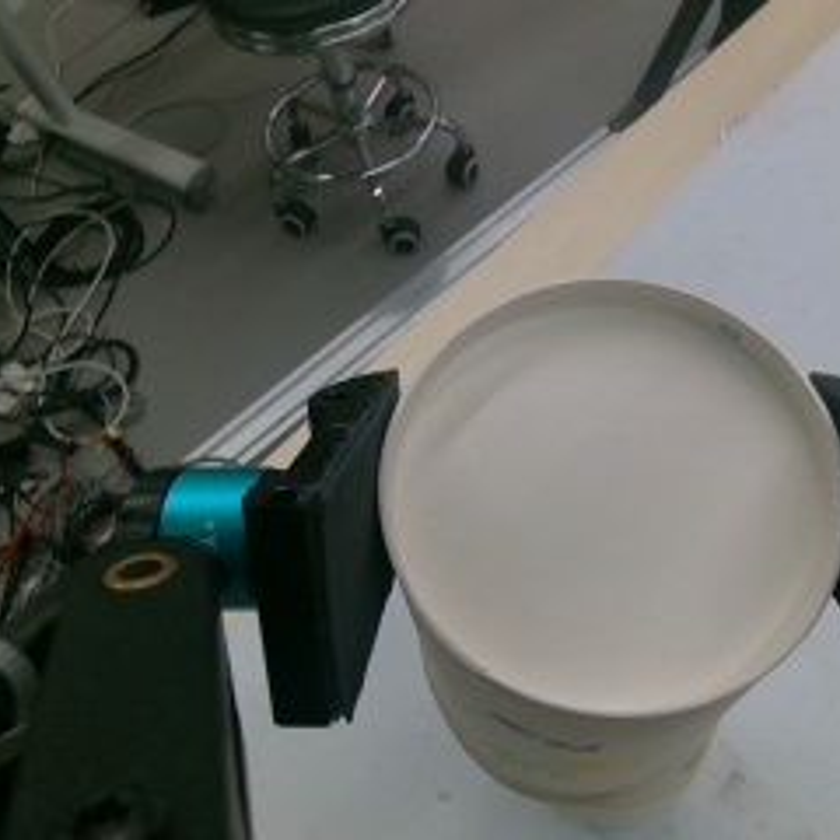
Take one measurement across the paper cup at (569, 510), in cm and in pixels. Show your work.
Real size ≈ 4.6 cm
Edges: (415, 389), (770, 668)
Size in pixels = √((770 - 415)² + (668 - 389)²) = 452 px
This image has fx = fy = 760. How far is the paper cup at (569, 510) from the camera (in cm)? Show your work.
Depth = focal length × real size / size in pixels = 760 × 4.6 / 452 = 7.7 cm
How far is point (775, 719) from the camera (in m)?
0.332
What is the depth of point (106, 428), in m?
1.200
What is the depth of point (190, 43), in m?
1.724
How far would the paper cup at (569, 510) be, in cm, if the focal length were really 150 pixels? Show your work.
Depth = focal length × real size / size in pixels = 150 × 4.6 / 452 = 1.5 cm
